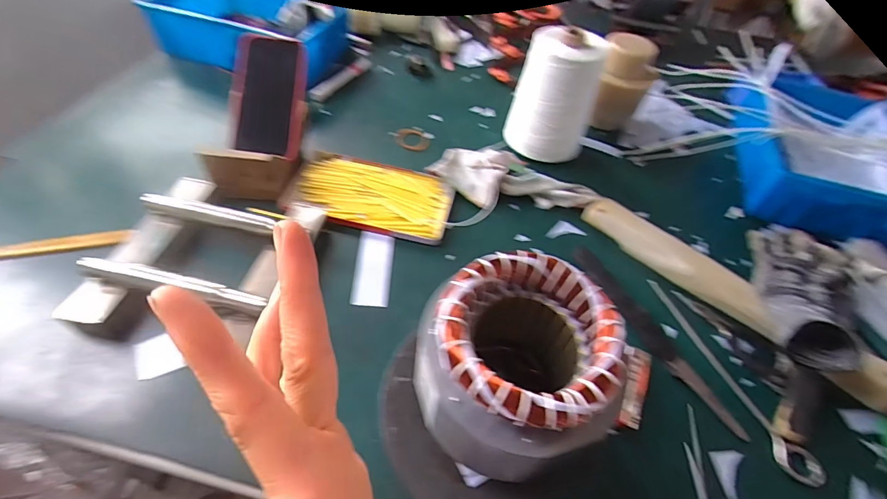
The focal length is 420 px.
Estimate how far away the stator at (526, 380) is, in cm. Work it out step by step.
Edges: (519, 249), (519, 482)
Real size across the view ≈ 18.7 cm
Size in the image = 482 − 249 = 233 px
Distance from the camera = focal length × real size ÷ size in the image = 420 × 18.7 ÷ 233 = 33.7 cm
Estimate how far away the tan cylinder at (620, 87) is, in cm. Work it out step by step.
Edges: (631, 33), (614, 130)
Real size across the view ≈ 15.8 cm
Size in the image = √((631 − 614)² + (130 − 33)²) = 98 px
Distance from the camera = focal length × real size ÷ size in the image = 420 × 15.8 ÷ 98 = 67.7 cm
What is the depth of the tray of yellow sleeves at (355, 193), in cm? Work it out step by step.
Edges: (292, 179), (449, 215)
Real size across the view ≈ 21.1 cm
Size in the image = √((449 − 292)² + (215 − 179)²) = 161 px
Distance from the camera = focal length × real size ÷ size in the image = 420 × 21.1 ÷ 161 = 55.0 cm
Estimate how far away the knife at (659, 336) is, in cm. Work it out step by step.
Edges: (584, 248), (739, 438)
Real size across the view ≈ 26.9 cm
Size in the image = √((739 − 584)² + (438 − 248)²) = 245 px
Distance from the camera = focal length × real size ÷ size in the image = 420 × 26.9 ÷ 245 = 46.1 cm
